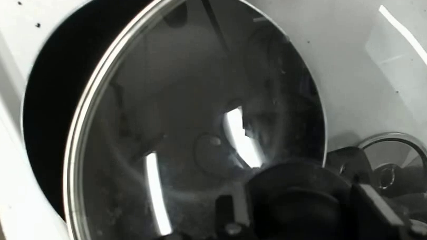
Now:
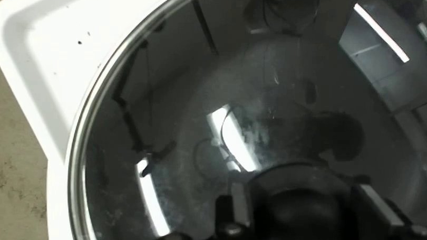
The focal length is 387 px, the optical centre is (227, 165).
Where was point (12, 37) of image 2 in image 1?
out of view
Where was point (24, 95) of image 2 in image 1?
out of view
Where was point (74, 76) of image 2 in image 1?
[14, 30]
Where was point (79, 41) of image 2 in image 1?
[20, 3]
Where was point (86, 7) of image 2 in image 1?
out of view
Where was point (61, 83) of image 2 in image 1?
[2, 35]
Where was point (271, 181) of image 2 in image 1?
moved
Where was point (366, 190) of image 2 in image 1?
on the gripper
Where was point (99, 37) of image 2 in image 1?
out of view
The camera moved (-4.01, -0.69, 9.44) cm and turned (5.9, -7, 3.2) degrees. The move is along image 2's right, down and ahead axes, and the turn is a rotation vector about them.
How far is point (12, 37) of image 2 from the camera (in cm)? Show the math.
Match in image 1: out of view, so can't triangulate
Estimated depth ≈ 31.8 cm
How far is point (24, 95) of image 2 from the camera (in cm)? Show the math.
Match in image 1: out of view, so can't triangulate
Estimated depth ≈ 32.4 cm
